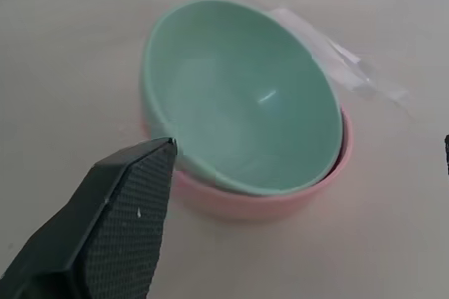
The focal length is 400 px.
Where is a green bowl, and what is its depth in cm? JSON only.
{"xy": [234, 87], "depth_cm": 28.8}
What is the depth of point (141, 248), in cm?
7.7
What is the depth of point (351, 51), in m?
0.45
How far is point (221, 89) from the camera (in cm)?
28.3
